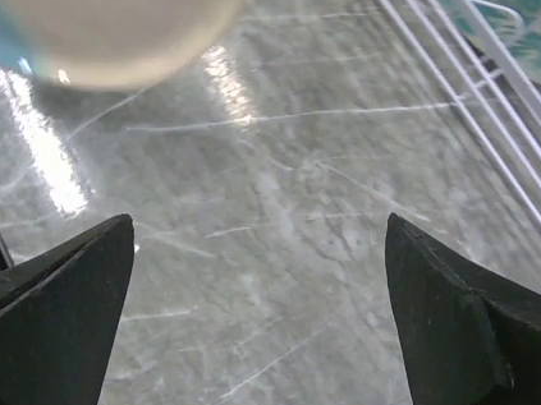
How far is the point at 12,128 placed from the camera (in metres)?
0.340

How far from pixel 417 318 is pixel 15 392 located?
0.082 m

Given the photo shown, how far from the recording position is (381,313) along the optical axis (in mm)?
355

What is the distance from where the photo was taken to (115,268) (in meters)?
0.135

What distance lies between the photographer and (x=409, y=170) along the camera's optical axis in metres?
0.364

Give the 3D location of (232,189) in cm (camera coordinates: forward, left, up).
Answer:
(35.1, 2.7, 0.9)

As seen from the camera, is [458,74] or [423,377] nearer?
[423,377]

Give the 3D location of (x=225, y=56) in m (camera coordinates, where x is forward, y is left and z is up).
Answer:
(0.357, 0.032, 0.105)

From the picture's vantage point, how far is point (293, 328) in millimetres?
349

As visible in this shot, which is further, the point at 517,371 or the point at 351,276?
the point at 351,276

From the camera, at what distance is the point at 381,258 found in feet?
1.174

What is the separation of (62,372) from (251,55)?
0.292m

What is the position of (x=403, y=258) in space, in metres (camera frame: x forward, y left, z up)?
(0.126, -0.033, -0.014)

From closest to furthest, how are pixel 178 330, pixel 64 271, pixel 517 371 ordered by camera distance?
pixel 517 371 < pixel 64 271 < pixel 178 330

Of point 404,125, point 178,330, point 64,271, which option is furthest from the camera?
point 404,125

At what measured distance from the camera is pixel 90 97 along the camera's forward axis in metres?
0.346

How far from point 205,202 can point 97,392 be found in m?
0.228

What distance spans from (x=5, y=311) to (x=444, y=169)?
1.096 ft

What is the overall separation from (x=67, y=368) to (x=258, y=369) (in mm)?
253

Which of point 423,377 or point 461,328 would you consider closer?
point 461,328

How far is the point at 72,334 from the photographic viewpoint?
0.108 m

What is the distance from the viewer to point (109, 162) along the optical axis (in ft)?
1.129

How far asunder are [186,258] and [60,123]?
5.00 inches
